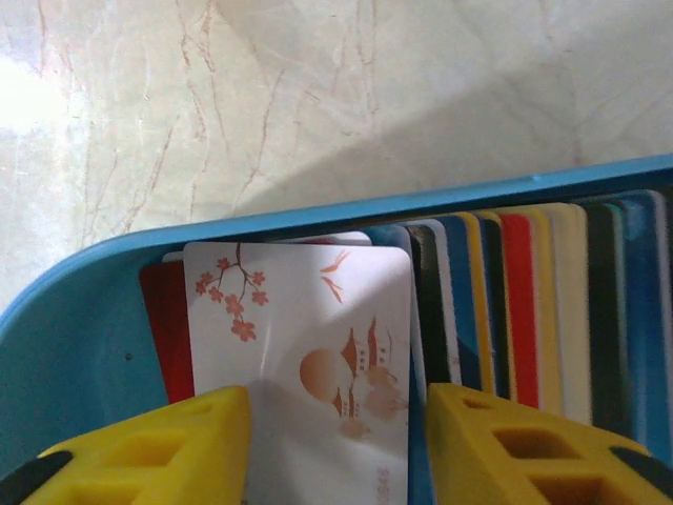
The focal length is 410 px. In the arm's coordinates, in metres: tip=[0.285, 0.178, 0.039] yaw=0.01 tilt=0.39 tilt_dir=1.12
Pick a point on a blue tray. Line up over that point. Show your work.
Blue tray: pixel (80, 372)
Spot straight below the gripper: (338, 409)
Offset right in the image ≈ -0.059 m
Offset up in the image ≈ 0.008 m
Image right, in the arm's axes = (cos(yaw), sin(yaw)) = (cos(0.01), sin(0.01)) = (1.000, 0.010)
Image up, in the arm's axes = (-sin(yaw), cos(yaw)) = (-0.010, 1.000)
Move = offset right * image right + offset up * image up = -0.059 * (1.000, 0.010) + 0.008 * (-0.010, 1.000) = (-0.059, 0.007) m
New position = tip + move = (0.285, 0.178) + (-0.059, 0.007) = (0.226, 0.185) m
Length of the move = sqrt((-0.059)^2 + 0.007^2) = 0.059 m
Lined up to begin with (within 0.02 m)? 0.059 >= 0.02, so no
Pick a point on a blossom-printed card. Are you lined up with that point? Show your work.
Blossom-printed card: pixel (300, 323)
Spot straight below the gripper: (338, 409)
Offset right in the image ≈ -0.008 m
Offset up in the image ≈ 0.021 m
Image right, in the arm's axes = (cos(yaw), sin(yaw)) = (cos(0.01), sin(0.01)) = (1.000, 0.010)
Image up, in the arm's axes = (-sin(yaw), cos(yaw)) = (-0.010, 1.000)
Move = offset right * image right + offset up * image up = -0.008 * (1.000, 0.010) + 0.021 * (-0.010, 1.000) = (-0.008, 0.021) m
New position = tip + move = (0.285, 0.178) + (-0.008, 0.021) = (0.277, 0.199) m
Length of the move = sqrt((-0.008)^2 + 0.021^2) = 0.022 m
Lined up (within 0.02 m)? 0.022 >= 0.02, so no
